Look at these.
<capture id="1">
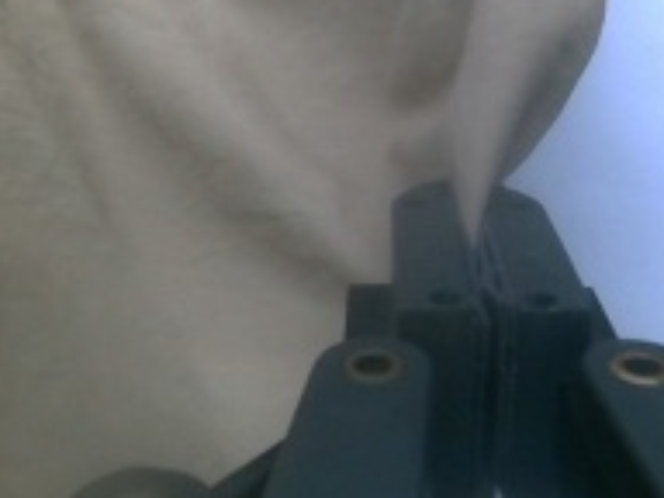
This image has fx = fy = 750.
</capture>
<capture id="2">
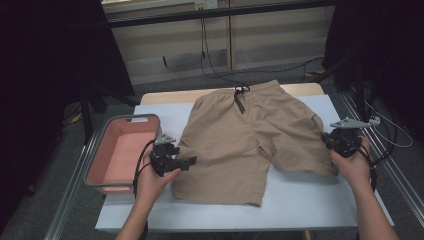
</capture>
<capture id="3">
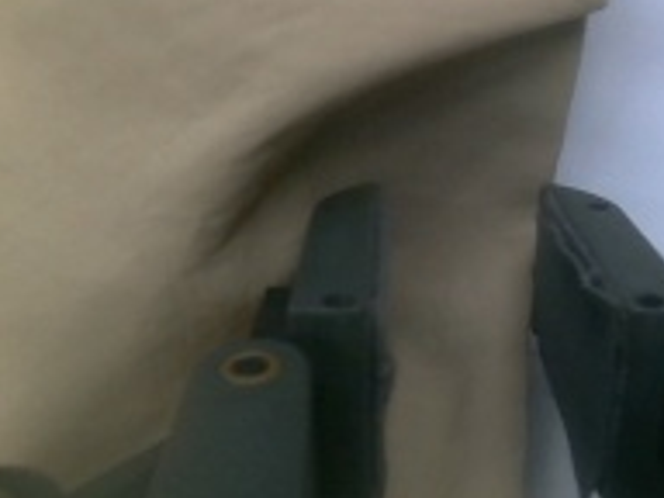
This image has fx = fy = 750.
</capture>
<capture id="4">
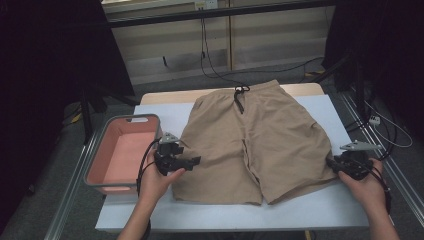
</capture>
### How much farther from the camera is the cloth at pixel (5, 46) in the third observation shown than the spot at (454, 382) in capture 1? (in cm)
5.0cm

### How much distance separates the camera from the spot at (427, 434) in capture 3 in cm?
9.2cm

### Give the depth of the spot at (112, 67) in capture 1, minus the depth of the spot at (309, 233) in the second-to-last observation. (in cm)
9.9cm

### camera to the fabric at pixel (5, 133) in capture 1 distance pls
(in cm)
18.5cm

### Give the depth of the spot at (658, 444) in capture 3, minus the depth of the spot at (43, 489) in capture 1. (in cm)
-6.4cm

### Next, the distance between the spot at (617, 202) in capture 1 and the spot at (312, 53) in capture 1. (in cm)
8.6cm

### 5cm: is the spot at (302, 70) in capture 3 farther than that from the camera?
yes

